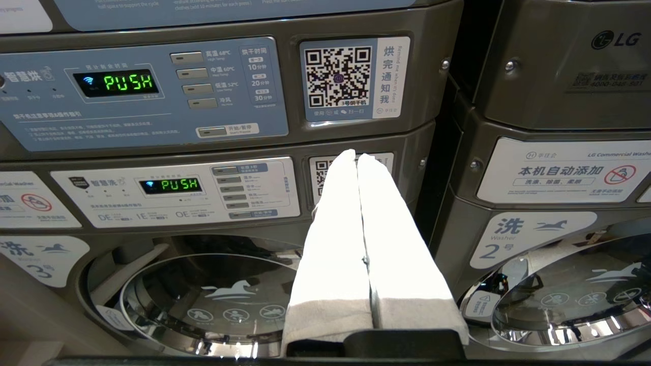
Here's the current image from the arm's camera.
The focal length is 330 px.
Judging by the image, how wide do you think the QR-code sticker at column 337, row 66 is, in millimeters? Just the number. 62
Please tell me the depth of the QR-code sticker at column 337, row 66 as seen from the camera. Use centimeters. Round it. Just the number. 31
